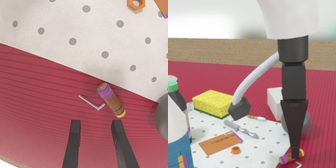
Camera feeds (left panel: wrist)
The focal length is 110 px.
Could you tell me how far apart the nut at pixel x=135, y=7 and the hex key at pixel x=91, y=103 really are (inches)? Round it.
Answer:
Approximately 5 inches
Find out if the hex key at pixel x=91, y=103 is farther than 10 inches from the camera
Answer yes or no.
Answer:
No
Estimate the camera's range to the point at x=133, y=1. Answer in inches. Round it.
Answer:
Approximately 3 inches
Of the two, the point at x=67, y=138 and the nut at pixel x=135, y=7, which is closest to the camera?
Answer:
The nut at pixel x=135, y=7
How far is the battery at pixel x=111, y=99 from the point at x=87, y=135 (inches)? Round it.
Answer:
Approximately 4 inches
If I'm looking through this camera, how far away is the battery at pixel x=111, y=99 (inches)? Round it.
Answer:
Approximately 5 inches
